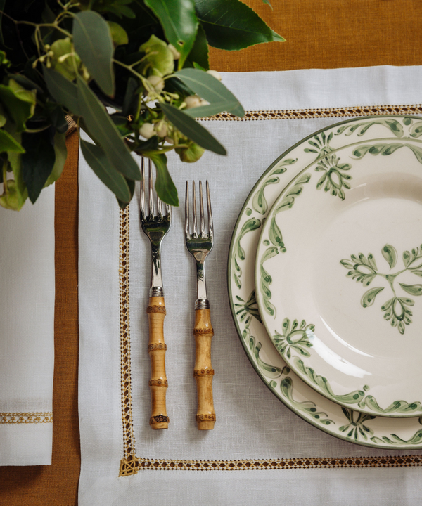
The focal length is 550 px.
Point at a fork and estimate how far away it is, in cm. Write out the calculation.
Location: (155, 299)
Edges: (150, 161), (159, 427)
Size in pixels = sqrt((159 - 150)**2 + (427 - 161)**2) = 266 px
Physical size ~ 21.7 cm
Distance = focal length * physical size / size in pixels = 550 * 21.7 / 266 = 44.9 cm
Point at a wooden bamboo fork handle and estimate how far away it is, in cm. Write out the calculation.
Location: (157, 361)
Edges: (156, 296), (159, 427)
Size in pixels = sqrt((159 - 156)**2 + (427 - 296)**2) = 131 px
Physical size ~ 10.6 cm
Distance = focal length * physical size / size in pixels = 550 * 10.6 / 131 = 44.5 cm
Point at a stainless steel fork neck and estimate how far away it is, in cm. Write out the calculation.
Location: (156, 270)
Edges: (155, 243), (156, 296)
Size in pixels = sqrt((156 - 155)**2 + (296 - 243)**2) = 53 px
Physical size ~ 4.4 cm
Distance = focal length * physical size / size in pixels = 550 * 4.4 / 53 = 45.7 cm
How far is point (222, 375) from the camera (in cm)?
45.8
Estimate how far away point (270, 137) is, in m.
0.478
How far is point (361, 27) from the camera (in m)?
0.487
